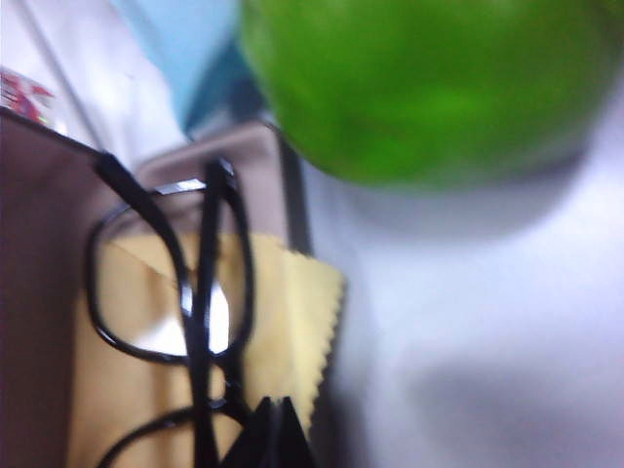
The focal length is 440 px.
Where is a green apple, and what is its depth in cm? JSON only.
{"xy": [425, 93], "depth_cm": 7.2}
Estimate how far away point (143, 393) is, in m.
0.136
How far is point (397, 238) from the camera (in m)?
0.135
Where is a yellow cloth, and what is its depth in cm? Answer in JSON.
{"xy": [122, 392], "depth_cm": 13.7}
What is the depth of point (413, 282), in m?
0.131
